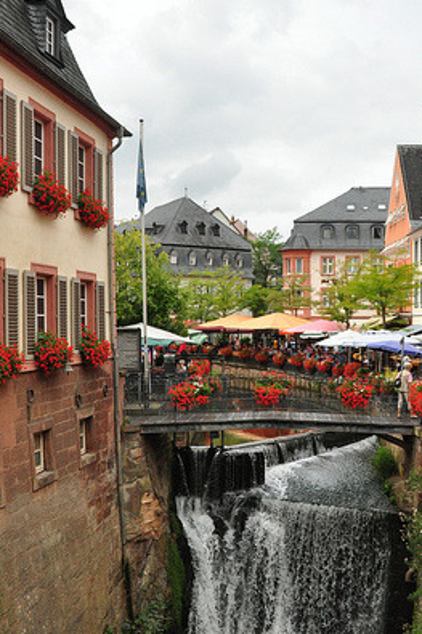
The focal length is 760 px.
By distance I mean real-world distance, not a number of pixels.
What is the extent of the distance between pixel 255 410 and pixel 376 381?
3.00 meters

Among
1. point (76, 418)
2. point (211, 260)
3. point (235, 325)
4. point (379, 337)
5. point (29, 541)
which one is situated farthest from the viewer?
point (211, 260)

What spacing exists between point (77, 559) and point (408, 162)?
39.9 meters

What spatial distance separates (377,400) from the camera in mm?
17596

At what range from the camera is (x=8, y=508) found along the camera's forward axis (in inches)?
483

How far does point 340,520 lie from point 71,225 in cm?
922

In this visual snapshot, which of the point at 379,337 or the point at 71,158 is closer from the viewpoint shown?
the point at 71,158

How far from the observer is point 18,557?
12.4 metres

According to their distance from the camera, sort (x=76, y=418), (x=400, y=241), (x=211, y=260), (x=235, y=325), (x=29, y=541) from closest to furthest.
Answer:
(x=29, y=541)
(x=76, y=418)
(x=235, y=325)
(x=400, y=241)
(x=211, y=260)

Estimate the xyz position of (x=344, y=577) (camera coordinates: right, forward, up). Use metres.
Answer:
(3.18, 17.64, -6.21)

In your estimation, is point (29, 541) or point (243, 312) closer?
point (29, 541)

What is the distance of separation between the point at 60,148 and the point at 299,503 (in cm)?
1010

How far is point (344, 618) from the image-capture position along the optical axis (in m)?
17.4

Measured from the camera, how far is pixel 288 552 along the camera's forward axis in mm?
18398

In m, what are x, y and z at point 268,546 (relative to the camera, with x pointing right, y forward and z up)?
(1.44, 18.65, -5.75)

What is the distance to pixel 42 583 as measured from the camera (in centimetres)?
1325

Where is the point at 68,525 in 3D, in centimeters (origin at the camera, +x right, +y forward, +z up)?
(-274, 1455, -402)

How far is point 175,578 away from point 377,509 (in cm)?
531

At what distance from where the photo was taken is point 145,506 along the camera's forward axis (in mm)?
17957

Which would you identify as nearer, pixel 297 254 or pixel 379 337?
pixel 379 337

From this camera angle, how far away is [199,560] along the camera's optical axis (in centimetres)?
1911

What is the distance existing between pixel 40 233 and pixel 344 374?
9723 mm

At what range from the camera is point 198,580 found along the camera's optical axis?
62.2 ft
